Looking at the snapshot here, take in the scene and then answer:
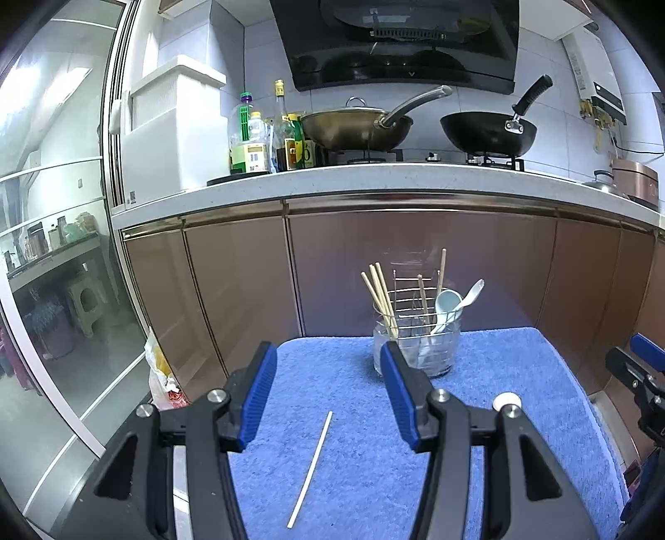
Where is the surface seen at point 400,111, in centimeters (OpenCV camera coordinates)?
(15.4, -36.6, 45.1)

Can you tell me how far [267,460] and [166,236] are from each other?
20.65 inches

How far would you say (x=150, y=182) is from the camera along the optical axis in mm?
471

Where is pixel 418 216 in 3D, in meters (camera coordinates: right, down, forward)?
(0.155, -0.110, 0.416)

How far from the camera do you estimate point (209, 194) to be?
454mm

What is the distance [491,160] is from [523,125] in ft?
0.632

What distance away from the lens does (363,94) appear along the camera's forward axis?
2.583 ft

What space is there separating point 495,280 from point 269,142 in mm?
666

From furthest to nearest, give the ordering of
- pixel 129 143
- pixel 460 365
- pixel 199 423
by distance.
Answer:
pixel 129 143
pixel 460 365
pixel 199 423

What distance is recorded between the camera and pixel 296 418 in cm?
34.3

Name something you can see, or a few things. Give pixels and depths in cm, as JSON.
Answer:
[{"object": "chopstick", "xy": [311, 468], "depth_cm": 25.9}]

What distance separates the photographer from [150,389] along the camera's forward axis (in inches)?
32.43

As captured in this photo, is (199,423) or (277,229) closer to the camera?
(199,423)

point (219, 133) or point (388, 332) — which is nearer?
point (388, 332)

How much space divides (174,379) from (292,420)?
66.6 cm

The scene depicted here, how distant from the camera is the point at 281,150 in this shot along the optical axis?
2.281 ft

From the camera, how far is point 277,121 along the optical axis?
0.677 m

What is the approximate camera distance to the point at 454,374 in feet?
1.253
